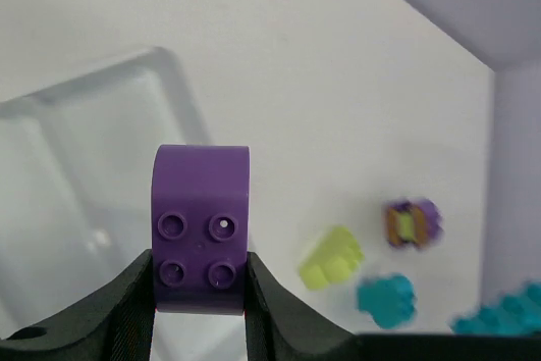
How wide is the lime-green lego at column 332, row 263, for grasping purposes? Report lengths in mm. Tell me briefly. 47 mm, roughly.
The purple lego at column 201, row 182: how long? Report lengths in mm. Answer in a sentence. I make the purple lego at column 201, row 182 about 57 mm.
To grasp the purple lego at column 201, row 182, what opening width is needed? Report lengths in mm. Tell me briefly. Approximately 31 mm.
